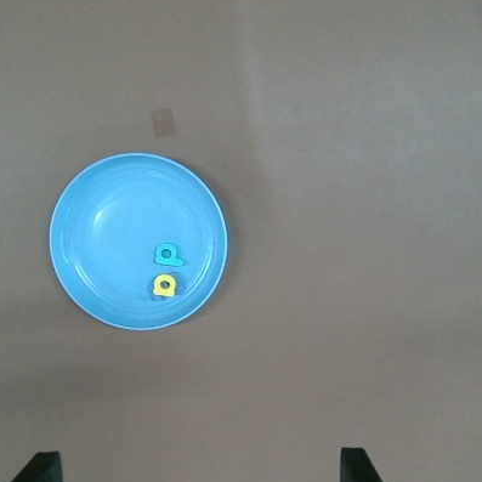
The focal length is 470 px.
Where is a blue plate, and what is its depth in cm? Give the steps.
Pixel: (109, 227)
Endpoints: (49, 241), (227, 241)
Span in the image = 227 − 49 = 178 px
True span ≈ 19.7 cm
Depth = focal length × true span ÷ span in the image = 470 × 19.7 ÷ 178 = 52.0 cm
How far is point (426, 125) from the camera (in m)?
0.54
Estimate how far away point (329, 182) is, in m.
0.55
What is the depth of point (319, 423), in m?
0.59
